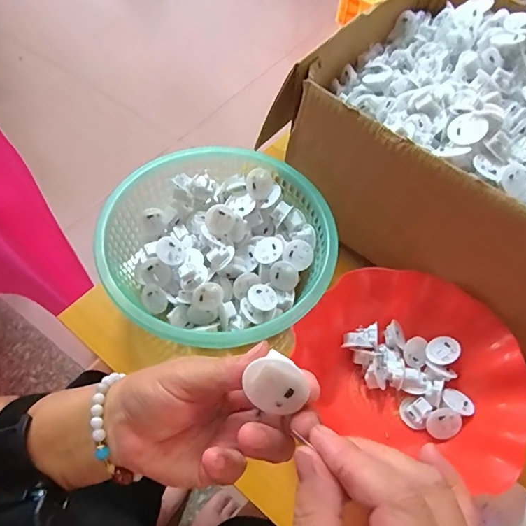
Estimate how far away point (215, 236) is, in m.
0.432
